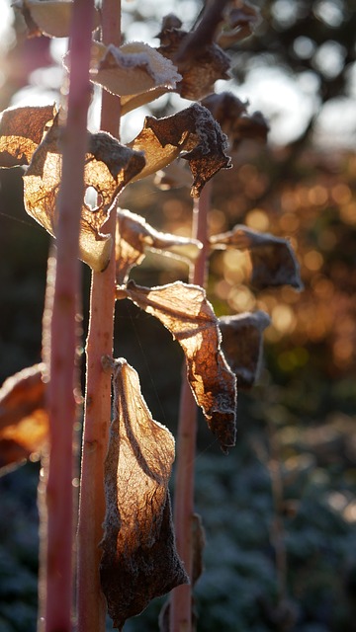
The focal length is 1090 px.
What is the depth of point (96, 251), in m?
0.277
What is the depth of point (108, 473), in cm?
28.1
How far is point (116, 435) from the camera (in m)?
0.283
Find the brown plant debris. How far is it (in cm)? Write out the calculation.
Pixel: (137, 505)
Opposite edges: (126, 360), (137, 613)
Span in the image = √((137 − 126)² + (613 − 360)²) = 253 px
Actual span ≈ 6.6 cm
Distance = focal length × actual span / span in the image = 1090 × 6.6 / 253 = 28.4 cm
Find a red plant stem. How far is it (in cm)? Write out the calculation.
Pixel: (190, 442)
Opposite edges: (178, 628), (210, 182)
Span in the image = √((210 − 178)² + (628 − 182)²) = 447 px
Actual span ≈ 14.8 cm
Distance = focal length × actual span / span in the image = 1090 × 14.8 / 447 = 36.1 cm
